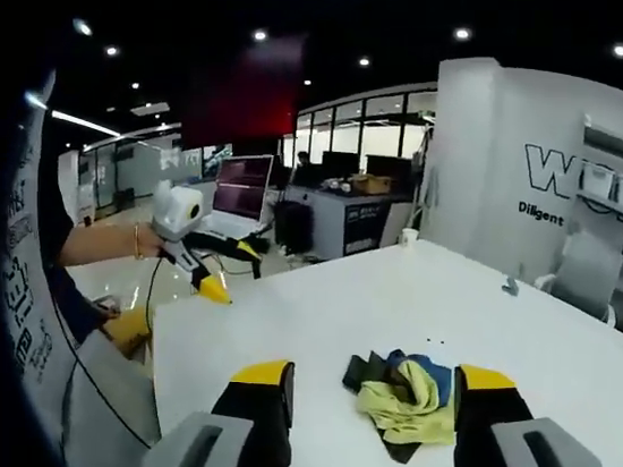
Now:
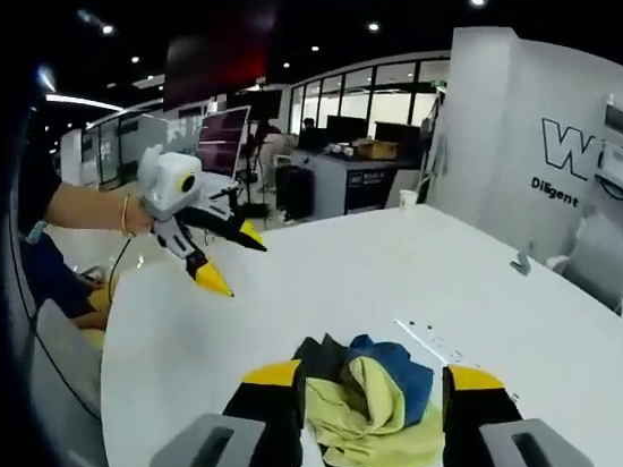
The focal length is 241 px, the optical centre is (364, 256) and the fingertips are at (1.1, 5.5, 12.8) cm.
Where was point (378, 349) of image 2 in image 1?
[412, 358]
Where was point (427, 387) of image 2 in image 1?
[448, 380]
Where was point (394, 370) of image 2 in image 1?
[427, 368]
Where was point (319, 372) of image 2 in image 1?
[375, 376]
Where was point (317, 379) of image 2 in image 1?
[373, 381]
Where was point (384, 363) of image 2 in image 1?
[421, 364]
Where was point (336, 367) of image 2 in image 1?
[386, 371]
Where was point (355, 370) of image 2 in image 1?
[403, 370]
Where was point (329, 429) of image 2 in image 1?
[385, 415]
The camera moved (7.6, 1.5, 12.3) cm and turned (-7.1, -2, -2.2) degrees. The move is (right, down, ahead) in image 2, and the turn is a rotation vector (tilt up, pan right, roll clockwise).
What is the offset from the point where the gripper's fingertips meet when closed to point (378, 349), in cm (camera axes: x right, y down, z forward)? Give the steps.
Match in image 1: (412, 358)
Lens distortion: too large to triangulate
Estimated depth ~ 31.5 cm
Right of the camera ~ 2.0 cm
Down from the camera ~ 12.8 cm
From the fingertips = (right, down, depth) - fingertips = (2.0, 12.8, 31.5) - (1.1, 5.5, 12.8) = (0.9, 7.3, 18.7) cm
Between the fingers? no
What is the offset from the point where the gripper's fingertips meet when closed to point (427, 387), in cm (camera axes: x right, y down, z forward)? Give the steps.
Match in image 1: (448, 380)
Lens distortion: too large to triangulate
Estimated depth ~ 25.2 cm
Right of the camera ~ 7.6 cm
Down from the camera ~ 15.7 cm
From the fingertips = (right, down, depth) - fingertips = (7.6, 15.7, 25.2) - (1.1, 5.5, 12.8) = (6.5, 10.2, 12.4) cm
Between the fingers? no
